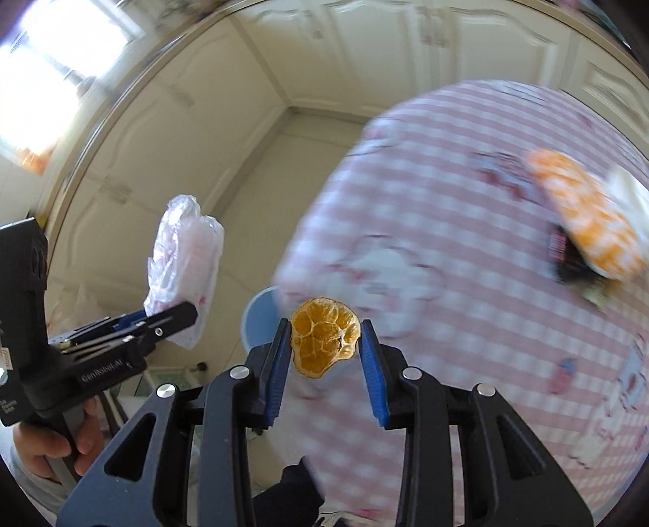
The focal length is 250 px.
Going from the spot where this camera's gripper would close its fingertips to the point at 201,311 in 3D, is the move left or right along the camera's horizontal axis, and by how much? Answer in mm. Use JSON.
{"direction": "left", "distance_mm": 88}

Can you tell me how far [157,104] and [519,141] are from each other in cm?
104.4

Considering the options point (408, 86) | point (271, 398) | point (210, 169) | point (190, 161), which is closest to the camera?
point (271, 398)

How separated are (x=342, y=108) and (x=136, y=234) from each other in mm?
1086

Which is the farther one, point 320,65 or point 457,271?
point 320,65

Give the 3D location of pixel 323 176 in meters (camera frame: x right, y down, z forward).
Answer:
(-0.002, -0.390, 1.077)

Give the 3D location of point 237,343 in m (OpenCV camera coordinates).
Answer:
(-0.370, 0.341, 0.990)

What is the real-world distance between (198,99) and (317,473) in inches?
45.56

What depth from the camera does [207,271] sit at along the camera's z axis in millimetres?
161

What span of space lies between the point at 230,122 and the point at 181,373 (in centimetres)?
112.5

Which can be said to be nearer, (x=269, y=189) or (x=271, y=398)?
(x=271, y=398)

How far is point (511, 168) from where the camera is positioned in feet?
0.54

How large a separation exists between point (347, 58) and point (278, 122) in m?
0.60

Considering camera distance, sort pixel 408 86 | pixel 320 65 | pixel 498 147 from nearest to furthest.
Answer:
pixel 498 147 → pixel 408 86 → pixel 320 65

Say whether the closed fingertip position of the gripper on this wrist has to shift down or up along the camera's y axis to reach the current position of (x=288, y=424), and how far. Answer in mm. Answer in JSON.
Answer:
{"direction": "down", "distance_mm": 92}

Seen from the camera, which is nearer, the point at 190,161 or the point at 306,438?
the point at 306,438

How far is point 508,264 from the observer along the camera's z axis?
0.15 meters

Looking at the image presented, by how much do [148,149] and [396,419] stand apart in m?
1.06

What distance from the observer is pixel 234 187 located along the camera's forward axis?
1.19 metres

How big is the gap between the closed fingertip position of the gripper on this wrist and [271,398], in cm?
6.2

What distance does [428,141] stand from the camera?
0.641 ft

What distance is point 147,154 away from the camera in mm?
709

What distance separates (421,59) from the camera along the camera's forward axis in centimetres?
54.8

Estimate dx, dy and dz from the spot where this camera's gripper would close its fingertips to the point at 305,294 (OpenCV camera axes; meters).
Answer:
(-0.016, -0.012, 0.065)

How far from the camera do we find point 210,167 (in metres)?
1.01

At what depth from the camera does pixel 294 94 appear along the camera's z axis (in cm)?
107.0

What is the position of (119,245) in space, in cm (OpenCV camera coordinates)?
(-83.2, -7.5, 76.5)
